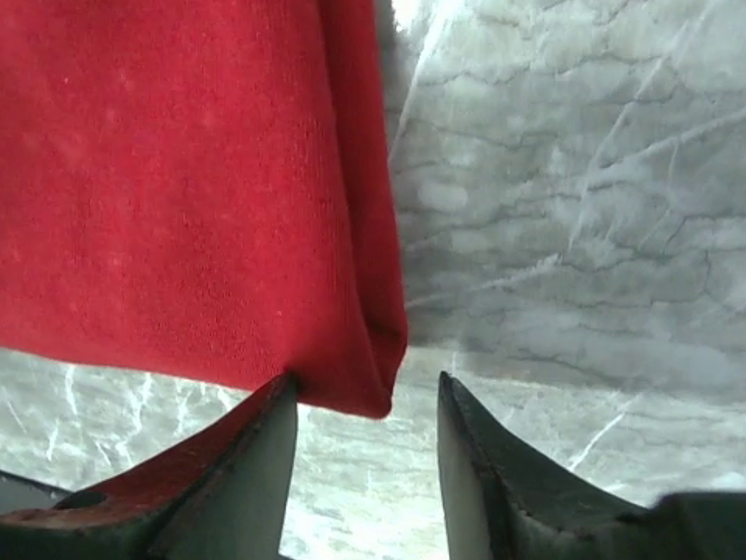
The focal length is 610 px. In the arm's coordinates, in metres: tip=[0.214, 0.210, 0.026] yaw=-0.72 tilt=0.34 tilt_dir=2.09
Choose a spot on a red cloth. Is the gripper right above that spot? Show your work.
Red cloth: pixel (134, 168)
Where the gripper would land: (365, 390)
Error right in the picture ~ -0.054 m
Error up in the picture ~ 0.048 m
Picture right, in the arm's axes = (cos(yaw), sin(yaw)) = (cos(-0.72), sin(-0.72)) = (0.752, -0.659)
Picture up, in the arm's axes = (-sin(yaw), cos(yaw)) = (0.659, 0.752)
Move = error right * picture right + error up * picture up = -0.054 * (0.752, -0.659) + 0.048 * (0.659, 0.752) = (-0.009, 0.072) m
Target = tip + move = (0.214, 0.210) + (-0.009, 0.072) = (0.205, 0.282) m
Distance to move = sqrt((-0.009)**2 + 0.072**2) = 0.073 m
Lined up (within 0.02 m)? 0.073 >= 0.02, so no
